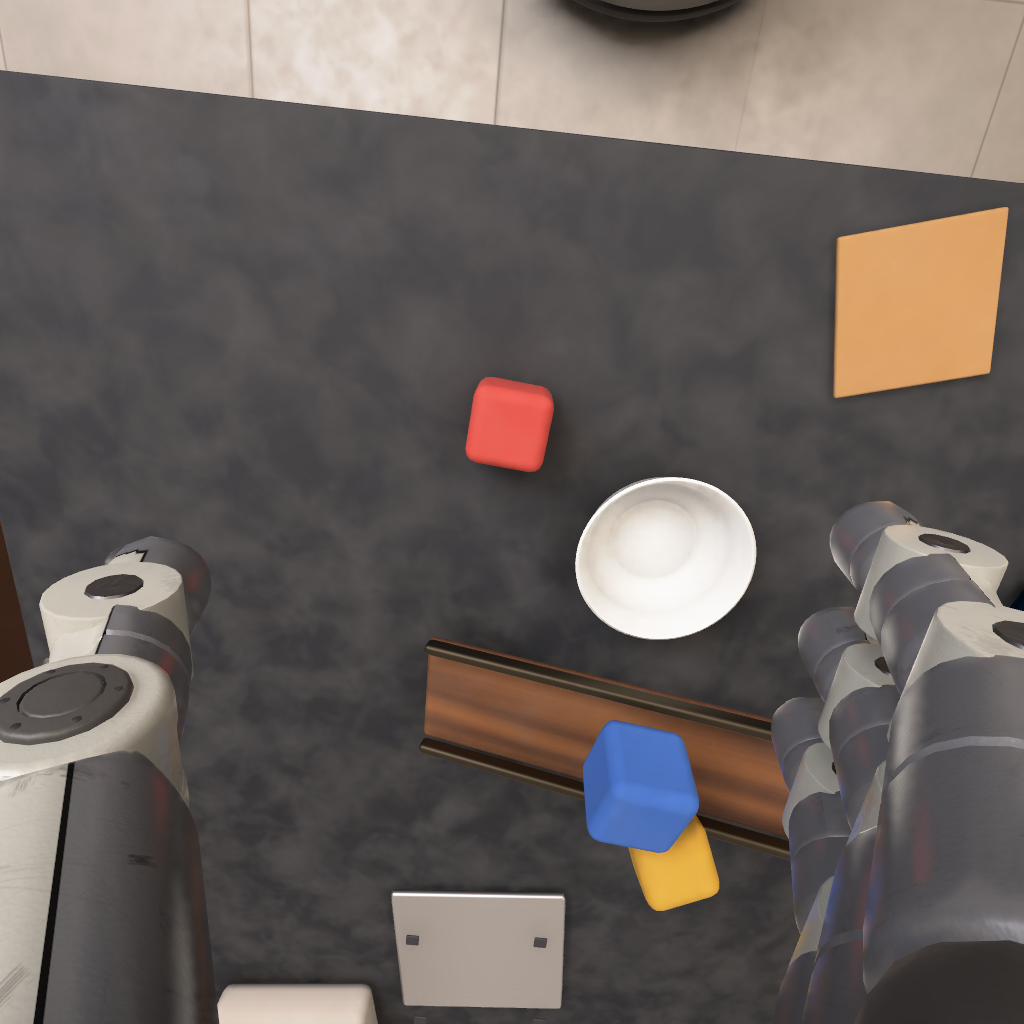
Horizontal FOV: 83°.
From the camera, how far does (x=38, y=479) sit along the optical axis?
0.425 m

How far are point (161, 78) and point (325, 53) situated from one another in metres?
0.275

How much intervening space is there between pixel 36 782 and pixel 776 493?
0.427m

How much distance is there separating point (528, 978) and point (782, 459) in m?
0.579

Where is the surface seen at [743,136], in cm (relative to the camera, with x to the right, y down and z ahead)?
(38.2, -61.9, 95.4)

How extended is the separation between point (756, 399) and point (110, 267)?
43.3 centimetres

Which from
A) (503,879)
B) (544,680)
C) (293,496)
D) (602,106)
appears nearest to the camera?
(544,680)

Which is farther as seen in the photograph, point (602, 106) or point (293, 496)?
point (602, 106)

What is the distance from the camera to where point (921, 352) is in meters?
0.376

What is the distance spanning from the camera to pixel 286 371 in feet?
1.291

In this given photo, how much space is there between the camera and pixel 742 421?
0.399 meters

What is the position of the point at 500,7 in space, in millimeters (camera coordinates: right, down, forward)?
(-18, -785, 901)

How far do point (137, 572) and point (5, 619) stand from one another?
4.213 feet

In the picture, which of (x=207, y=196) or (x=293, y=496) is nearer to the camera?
(x=207, y=196)

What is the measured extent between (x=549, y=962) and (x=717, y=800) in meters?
0.332

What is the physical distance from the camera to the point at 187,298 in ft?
1.241

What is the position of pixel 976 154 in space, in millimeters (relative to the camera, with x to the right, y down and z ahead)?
(767, -590, 956)

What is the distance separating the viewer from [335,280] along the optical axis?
37.2cm

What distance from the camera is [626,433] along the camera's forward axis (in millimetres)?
403

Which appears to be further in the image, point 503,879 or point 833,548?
point 503,879

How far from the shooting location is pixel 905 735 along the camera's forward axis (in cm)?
7.1

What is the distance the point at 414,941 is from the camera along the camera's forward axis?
54.3 centimetres

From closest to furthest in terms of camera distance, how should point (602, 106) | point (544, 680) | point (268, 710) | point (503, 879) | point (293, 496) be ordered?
point (544, 680) → point (293, 496) → point (268, 710) → point (503, 879) → point (602, 106)
